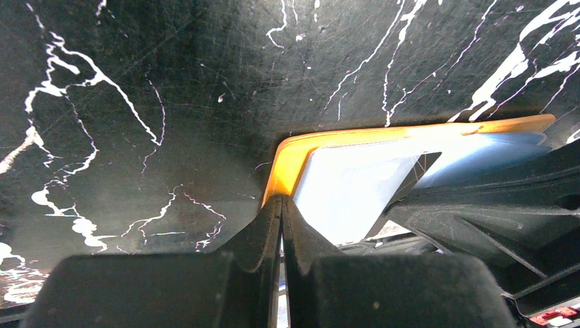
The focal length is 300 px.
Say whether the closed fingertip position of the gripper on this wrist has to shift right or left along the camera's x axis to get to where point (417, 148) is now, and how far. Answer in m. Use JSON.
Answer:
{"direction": "right", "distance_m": 0.066}

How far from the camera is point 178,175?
0.371 ft

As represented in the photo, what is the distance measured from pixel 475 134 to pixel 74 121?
0.552ft

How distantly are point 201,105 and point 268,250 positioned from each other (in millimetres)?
47

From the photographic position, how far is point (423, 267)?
1.28 inches

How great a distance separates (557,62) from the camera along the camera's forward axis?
123mm

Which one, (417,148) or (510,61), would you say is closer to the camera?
(510,61)

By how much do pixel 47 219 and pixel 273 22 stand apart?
4.40 inches

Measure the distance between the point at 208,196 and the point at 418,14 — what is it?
10.4cm

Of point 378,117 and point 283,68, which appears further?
point 378,117

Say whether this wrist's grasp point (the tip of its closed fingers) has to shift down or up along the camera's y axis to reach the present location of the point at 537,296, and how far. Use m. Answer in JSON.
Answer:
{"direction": "down", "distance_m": 0.049}

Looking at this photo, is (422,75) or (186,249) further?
(186,249)

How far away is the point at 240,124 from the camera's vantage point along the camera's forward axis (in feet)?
0.33

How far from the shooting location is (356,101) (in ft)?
0.35

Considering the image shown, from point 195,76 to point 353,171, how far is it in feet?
0.28

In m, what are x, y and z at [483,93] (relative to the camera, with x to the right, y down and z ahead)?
(0.086, -0.032, 0.127)

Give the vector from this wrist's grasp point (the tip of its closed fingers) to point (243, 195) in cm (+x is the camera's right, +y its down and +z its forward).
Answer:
(-1.7, -0.4, -0.9)

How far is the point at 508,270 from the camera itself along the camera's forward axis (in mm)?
165

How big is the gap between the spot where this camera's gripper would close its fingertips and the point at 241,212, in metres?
0.02

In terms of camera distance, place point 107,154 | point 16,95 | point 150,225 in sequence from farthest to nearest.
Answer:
point 150,225 > point 107,154 > point 16,95

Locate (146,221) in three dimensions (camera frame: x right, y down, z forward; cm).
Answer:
(-6.3, 2.5, 13.4)

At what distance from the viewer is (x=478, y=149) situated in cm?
15.6

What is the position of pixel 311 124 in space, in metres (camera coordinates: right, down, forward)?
(0.010, -0.016, 0.111)

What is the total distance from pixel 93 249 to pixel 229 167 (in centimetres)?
8.4

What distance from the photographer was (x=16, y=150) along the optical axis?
0.272 feet

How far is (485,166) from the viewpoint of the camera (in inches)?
6.67

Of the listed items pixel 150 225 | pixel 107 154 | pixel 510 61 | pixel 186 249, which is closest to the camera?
pixel 107 154
